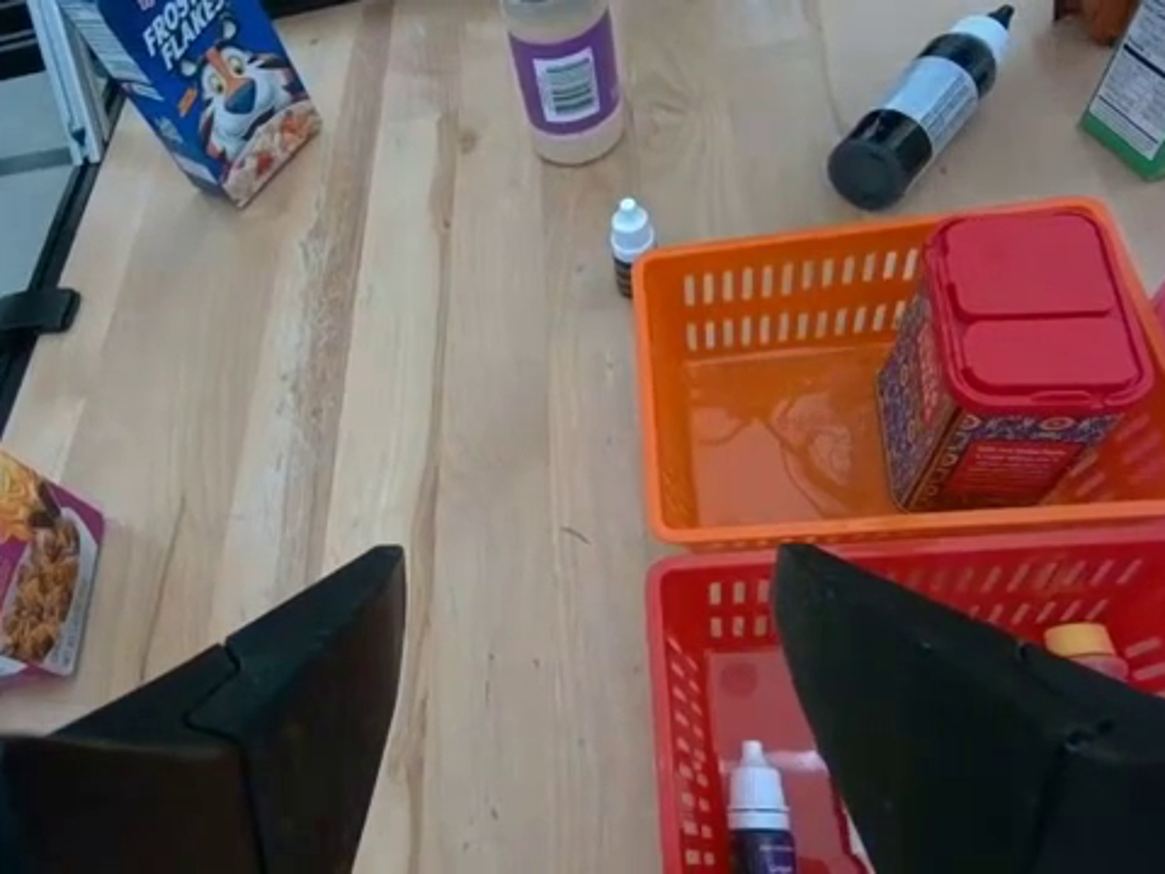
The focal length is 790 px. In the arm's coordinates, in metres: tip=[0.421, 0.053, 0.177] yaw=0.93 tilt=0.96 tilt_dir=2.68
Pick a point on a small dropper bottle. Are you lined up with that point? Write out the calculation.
Small dropper bottle: pixel (763, 802)
Spot straight below the gripper: (666, 748)
Error right in the picture ~ 0.023 m
Error up in the picture ~ -0.008 m
Picture right, in the arm's axes = (cos(yaw), sin(yaw)) = (cos(0.93), sin(0.93)) = (0.598, 0.802)
Picture up, in the arm's axes = (-sin(yaw), cos(yaw)) = (-0.802, 0.598)
Move = error right * picture right + error up * picture up = 0.023 * (0.598, 0.802) + (-0.008) * (-0.802, 0.598) = (0.020, 0.014) m
New position = tip + move = (0.421, 0.053) + (0.020, 0.014) = (0.441, 0.067) m
Distance to move = sqrt(0.020**2 + 0.014**2) = 0.024 m
Lined up (within 0.02 m)? 0.024 >= 0.02, so no
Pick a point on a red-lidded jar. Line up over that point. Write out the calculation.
Red-lidded jar: pixel (1010, 365)
Spot straight below the gripper: (666, 748)
Error right in the picture ~ 0.100 m
Error up in the picture ~ 0.085 m
Picture right, in the arm's axes = (cos(yaw), sin(yaw)) = (cos(0.93), sin(0.93)) = (0.598, 0.802)
Picture up, in the arm's axes = (-sin(yaw), cos(yaw)) = (-0.802, 0.598)
Move = error right * picture right + error up * picture up = 0.100 * (0.598, 0.802) + 0.085 * (-0.802, 0.598) = (-0.008, 0.131) m
New position = tip + move = (0.421, 0.053) + (-0.008, 0.131) = (0.413, 0.184) m
Distance to move = sqrt((-0.008)**2 + 0.131**2) = 0.131 m
Already lined up (within 0.02 m)? 0.131 >= 0.02, so no
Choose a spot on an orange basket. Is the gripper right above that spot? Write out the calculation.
Orange basket: pixel (702, 387)
Spot straight below the gripper: (666, 748)
Error right in the picture ~ 0.024 m
Error up in the picture ~ 0.147 m
Picture right, in the arm's axes = (cos(yaw), sin(yaw)) = (cos(0.93), sin(0.93)) = (0.598, 0.802)
Picture up, in the arm's axes = (-sin(yaw), cos(yaw)) = (-0.802, 0.598)
Move = error right * picture right + error up * picture up = 0.024 * (0.598, 0.802) + 0.147 * (-0.802, 0.598) = (-0.104, 0.107) m
New position = tip + move = (0.421, 0.053) + (-0.104, 0.107) = (0.317, 0.160) m
Distance to move = sqrt((-0.104)**2 + 0.107**2) = 0.149 m
Lined up (within 0.02 m)? 0.149 >= 0.02, so no
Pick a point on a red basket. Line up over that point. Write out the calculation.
Red basket: pixel (702, 656)
Spot straight below the gripper: (666, 748)
Error right in the picture ~ 0.011 m
Error up in the picture ~ 0.039 m
Picture right, in the arm's axes = (cos(yaw), sin(yaw)) = (cos(0.93), sin(0.93)) = (0.598, 0.802)
Picture up, in the arm's axes = (-sin(yaw), cos(yaw)) = (-0.802, 0.598)
Move = error right * picture right + error up * picture up = 0.011 * (0.598, 0.802) + 0.039 * (-0.802, 0.598) = (-0.025, 0.032) m
New position = tip + move = (0.421, 0.053) + (-0.025, 0.032) = (0.396, 0.085) m
Distance to move = sqrt((-0.025)**2 + 0.032**2) = 0.041 m
Already lined up (within 0.02 m)? 0.041 >= 0.02, so no
